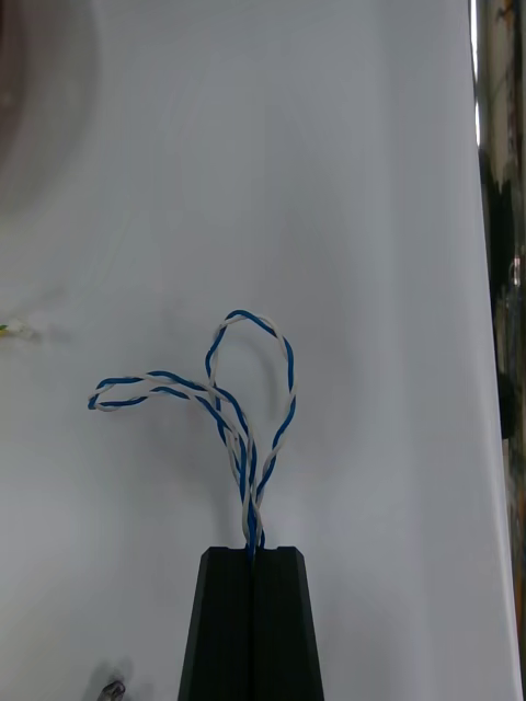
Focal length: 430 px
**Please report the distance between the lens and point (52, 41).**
The depth is 10.3 centimeters.

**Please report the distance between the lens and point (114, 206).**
The depth is 11.0 centimeters.

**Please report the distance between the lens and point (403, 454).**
The depth is 12.3 centimeters.

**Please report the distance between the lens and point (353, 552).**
The depth is 12.8 centimeters.

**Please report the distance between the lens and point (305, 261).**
The depth is 11.3 centimeters.

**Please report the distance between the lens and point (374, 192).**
The depth is 11.0 centimeters.

